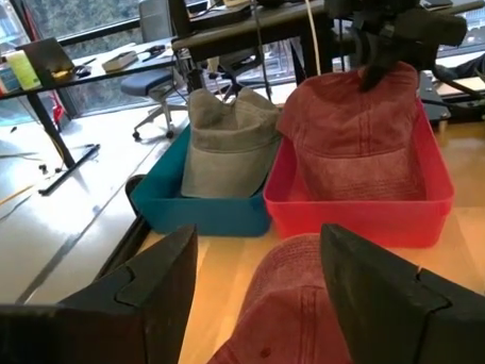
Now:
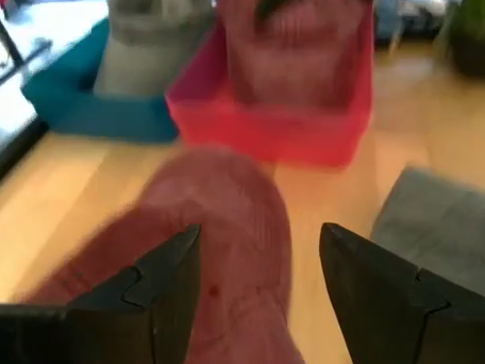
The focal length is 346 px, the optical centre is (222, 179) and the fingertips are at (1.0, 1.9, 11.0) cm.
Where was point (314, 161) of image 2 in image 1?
[404, 243]
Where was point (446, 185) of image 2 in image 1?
out of view
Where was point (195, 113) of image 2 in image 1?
[288, 207]
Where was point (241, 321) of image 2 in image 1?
out of view
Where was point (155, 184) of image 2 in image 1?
[269, 272]
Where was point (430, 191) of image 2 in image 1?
out of view
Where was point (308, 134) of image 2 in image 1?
[395, 220]
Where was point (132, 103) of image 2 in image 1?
[227, 202]
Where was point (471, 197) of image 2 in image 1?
out of view
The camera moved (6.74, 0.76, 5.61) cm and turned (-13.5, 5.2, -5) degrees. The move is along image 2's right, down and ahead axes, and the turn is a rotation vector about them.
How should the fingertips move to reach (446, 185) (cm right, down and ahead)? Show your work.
In image 1: out of view, so can't triangulate
Depth by eye ≈ 22.6 cm
Right of the camera ≈ 14.8 cm
Down from the camera ≈ 0.4 cm
From the fingertips = (right, down, depth) - fingertips = (14.8, 0.4, 22.6) - (1.0, 1.9, 11.0) = (13.8, -1.5, 11.6) cm
Is that point where the fingertips would close? no
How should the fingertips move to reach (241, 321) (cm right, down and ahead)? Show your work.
In image 1: out of view, so can't triangulate
Depth by eye ≈ 20.8 cm
Right of the camera = (x - centre x) · depth / focal length = (241 - 222) · 20.8 / 346 = 1.1 cm
Down from the camera = (y - centre y) · depth / focal length = (321 - 179) · 20.8 / 346 = 8.5 cm
From the fingertips = (right, down, depth) - fingertips = (1.1, 8.5, 20.8) - (1.0, 1.9, 11.0) = (0.1, 6.6, 9.8) cm
Is that point where the fingertips would close? no
